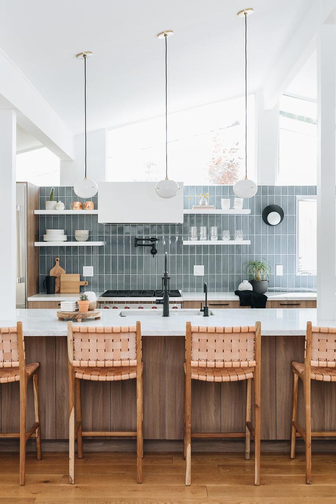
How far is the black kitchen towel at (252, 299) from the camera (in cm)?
475.4
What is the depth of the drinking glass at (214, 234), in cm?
518.4
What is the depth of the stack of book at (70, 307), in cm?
307.6
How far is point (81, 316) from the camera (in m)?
3.020
